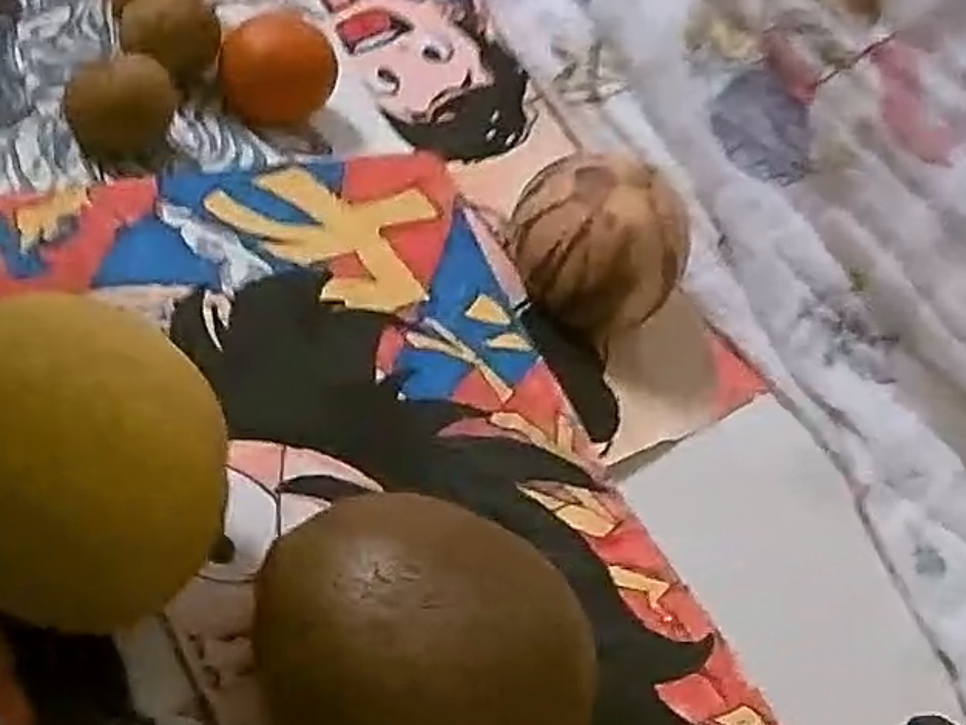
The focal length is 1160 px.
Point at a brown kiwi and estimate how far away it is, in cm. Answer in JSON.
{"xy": [420, 645], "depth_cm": 19.3}
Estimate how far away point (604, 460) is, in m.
0.307
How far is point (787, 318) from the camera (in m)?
0.353
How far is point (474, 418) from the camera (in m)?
0.286
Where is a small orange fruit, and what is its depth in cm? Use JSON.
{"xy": [273, 68], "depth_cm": 30.4}
